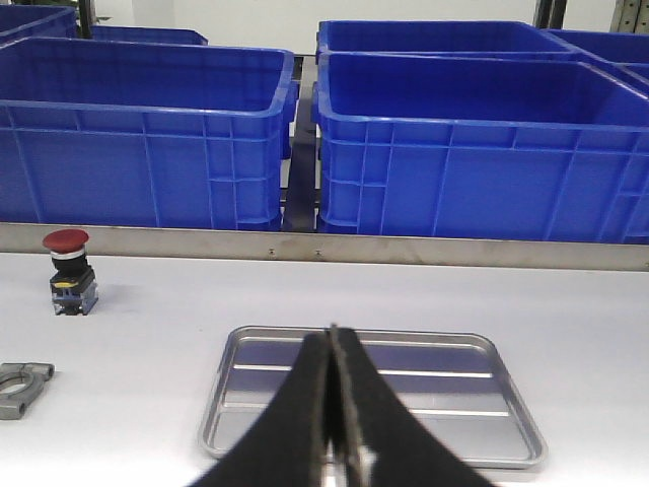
- Along the viewing direction, how far away is the surface at (398, 91), in cm? Return JSON.
- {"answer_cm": 81.8}
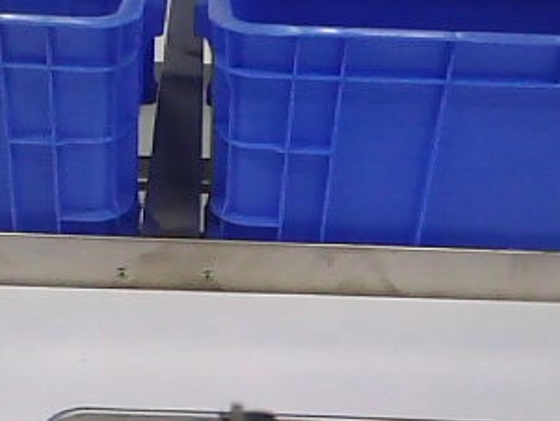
- Along the viewing direction, how far away is the surface at (540, 187), in cm? Return JSON.
- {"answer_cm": 60.6}
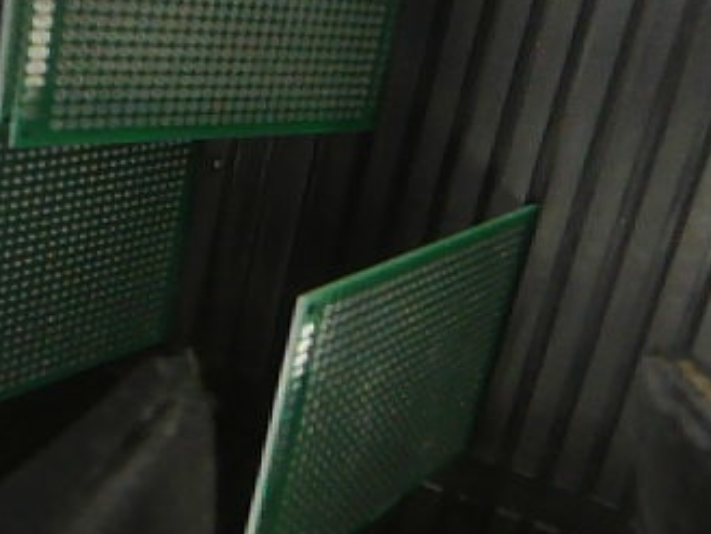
- Along the viewing direction, how far away is the surface at (230, 509), in cm? Return JSON.
- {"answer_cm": 22.2}
